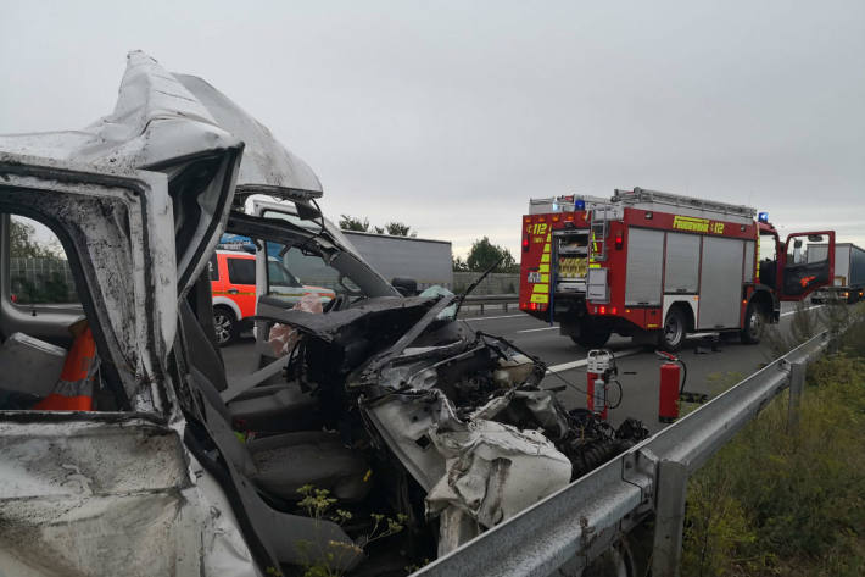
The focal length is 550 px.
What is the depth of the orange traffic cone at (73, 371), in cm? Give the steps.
Endpoints: (79, 320), (70, 410)
True span ≈ 35.4 cm
Span in pixels = √((79 − 70)² + (410 − 320)²) = 90 px
Distance from the camera = focal length × true span / span in pixels = 550 × 35.4 / 90 = 216.3 cm
